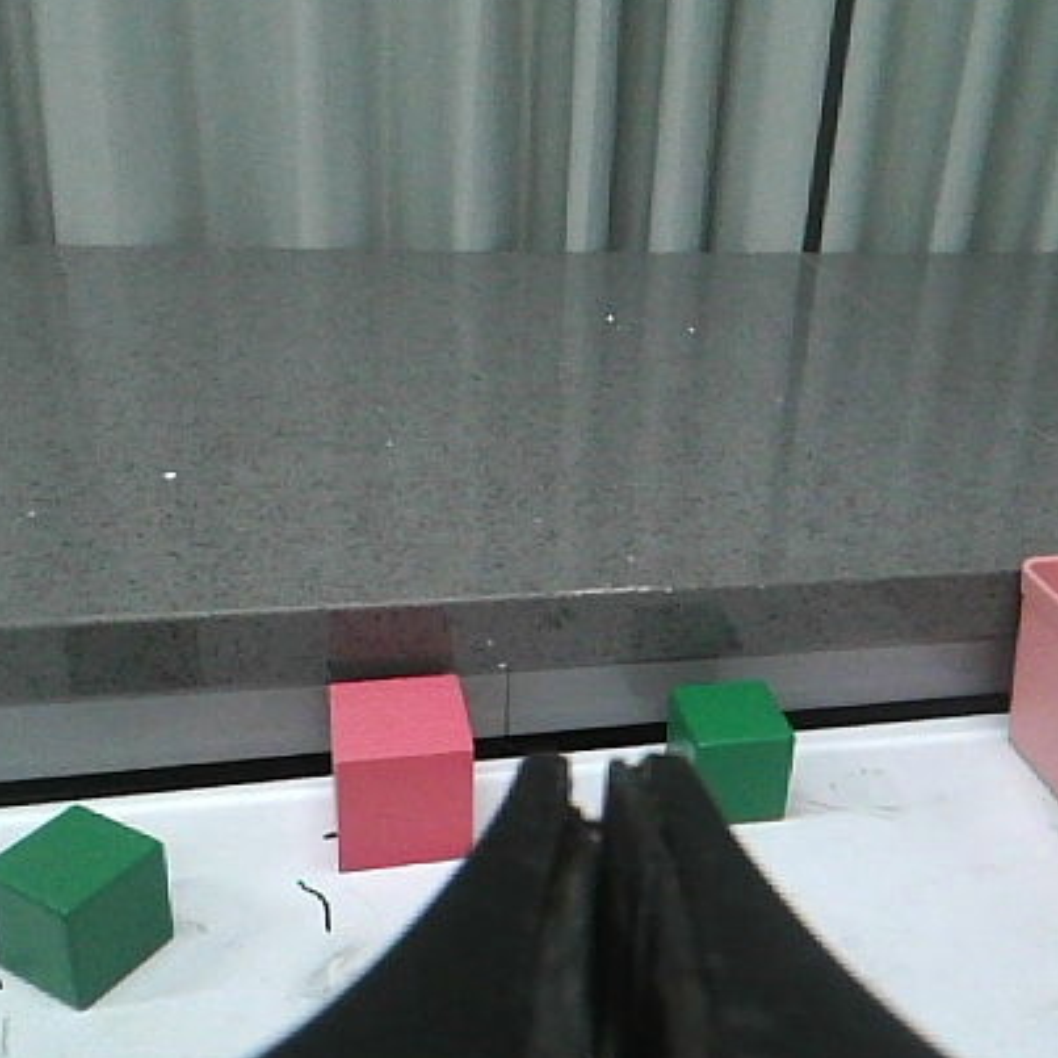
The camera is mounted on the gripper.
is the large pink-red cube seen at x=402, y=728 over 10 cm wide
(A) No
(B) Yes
A
